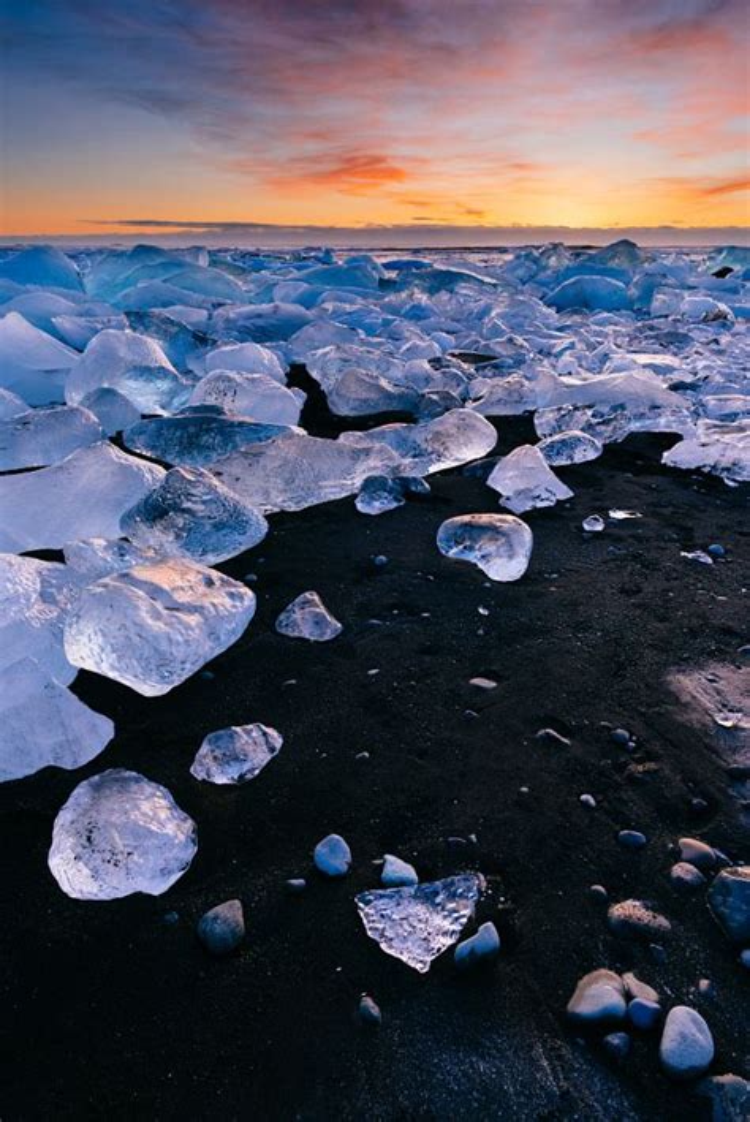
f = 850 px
Input: Give the 3D distance separating the surface at 402,853 and the clear ice chunk at 155,624.
Output: 58 cm
Input: Tell me the distance from the viewpoint to the clear ice chunk at 155,624.
Output: 146 cm
Input: between the pebble at 685,1043 and the surface at 409,720 which is further from camera
Output: The surface at 409,720
Input: How far from the surface at 409,720 is the pebble at 685,1043?
Output: 62 cm
Input: Compare the depth of the surface at 570,717 and the surface at 402,853; which is closer to the camera?
Output: The surface at 402,853
Input: Depth estimate for the surface at 296,915, please.
Output: 109 cm
Input: Please give distance of the surface at 570,717 from the surface at 296,915.
Output: 57 cm
